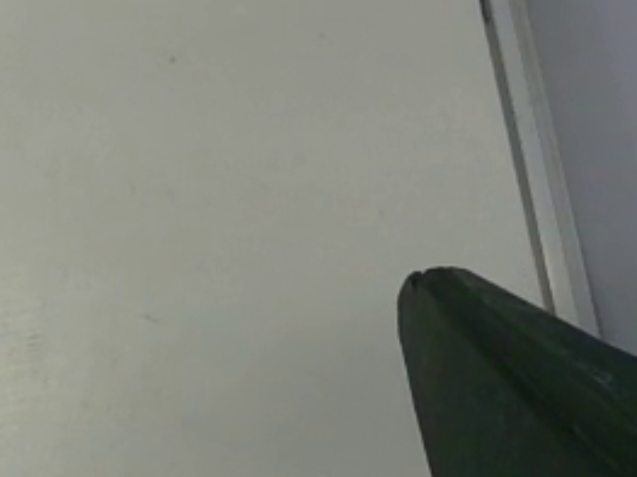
the point at (534,405) or the point at (236,119) farther away	point at (236,119)
depth of the point at (519,262) (centimeters)	51.6
the point at (577,52) depth estimate (centimeters)	53.3
distant one of the point at (468,332), the point at (335,233)	point at (335,233)
estimated depth of the point at (495,177) (centimeters)	51.7
direct distance the point at (519,262)–the point at (236,119) (centimeters)	14.7
